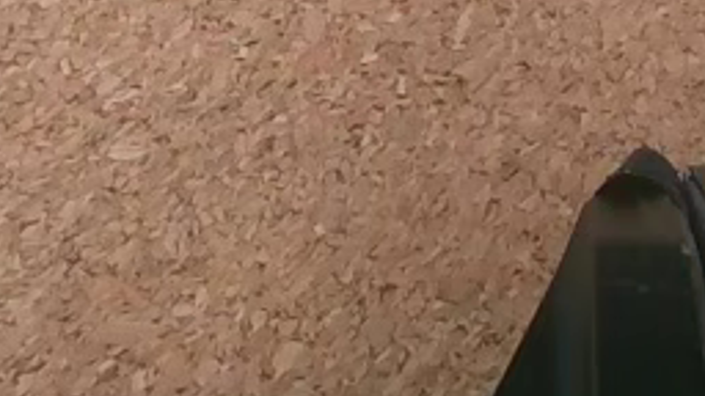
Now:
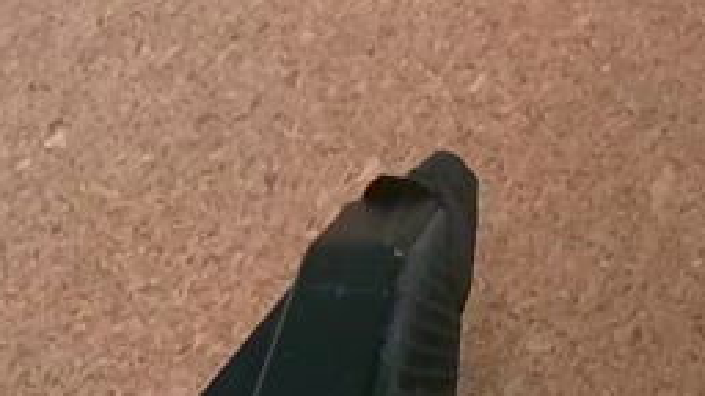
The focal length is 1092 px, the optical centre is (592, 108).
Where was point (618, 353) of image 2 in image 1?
[236, 167]
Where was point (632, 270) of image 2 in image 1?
[279, 62]
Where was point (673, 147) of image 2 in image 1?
out of view
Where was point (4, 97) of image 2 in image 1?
out of view
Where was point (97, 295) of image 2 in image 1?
out of view
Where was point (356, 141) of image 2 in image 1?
out of view
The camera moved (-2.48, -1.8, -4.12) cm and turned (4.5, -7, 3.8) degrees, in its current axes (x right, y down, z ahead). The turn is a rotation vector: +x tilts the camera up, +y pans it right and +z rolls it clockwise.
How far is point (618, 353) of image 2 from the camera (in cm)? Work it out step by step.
Match in image 1: (236, 167)
Lens distortion: small
With the camera's turn undone = (236, 167) rotated by (-4.5, 7, -3.8) degrees = (384, 269)
Shift in x = 384 - 618 = -234 px
Pixels from centre = 384 - 592 = -208 px
Depth = (focal length * move right - pixels from centre * move ahead) / shift = (1092 * (-2.48) - (-208) * (-4.12)) / (-234) = (-2708.16 - 856.96) / (-234) = -3565.12 / (-234) = 15.2 cm
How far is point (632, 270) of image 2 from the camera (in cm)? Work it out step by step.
Match in image 1: (279, 62)
Lens distortion: small
With the camera's turn undone = (279, 62) rotated by (-4.5, 7, -3.8) degrees = (420, 164)
Shift in x = 420 - 632 = -212 px
Pixels from centre = 420 - 592 = -172 px
Depth = (focal length * move right - pixels from centre * move ahead) / shift = (1092 * (-2.48) - (-172) * (-4.12)) / (-212) = (-2708.16 - 708.64) / (-212) = -3416.8 / (-212) = 16.1 cm
